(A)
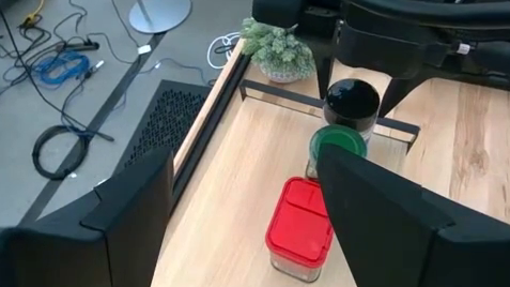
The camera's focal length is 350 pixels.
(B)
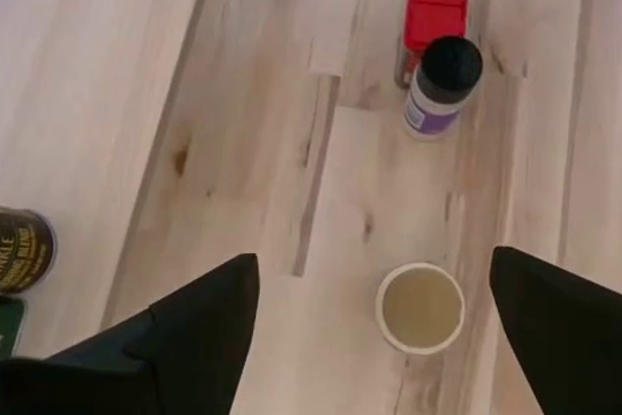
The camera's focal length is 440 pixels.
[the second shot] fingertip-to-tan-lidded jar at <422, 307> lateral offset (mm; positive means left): -46
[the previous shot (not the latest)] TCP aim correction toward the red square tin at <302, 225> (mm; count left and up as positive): [-57, -127]
